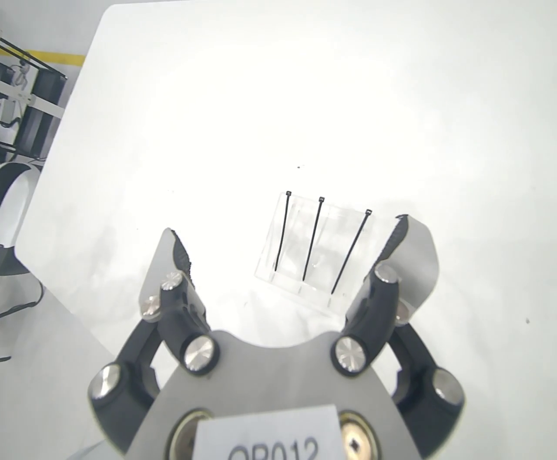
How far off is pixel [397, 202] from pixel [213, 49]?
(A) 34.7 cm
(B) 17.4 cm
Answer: (A)
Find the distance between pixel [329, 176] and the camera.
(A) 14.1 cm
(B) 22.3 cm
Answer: (B)
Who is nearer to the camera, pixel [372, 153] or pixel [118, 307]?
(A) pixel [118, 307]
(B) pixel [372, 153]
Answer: (B)
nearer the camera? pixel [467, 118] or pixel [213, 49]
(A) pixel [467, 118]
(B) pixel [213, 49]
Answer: (A)
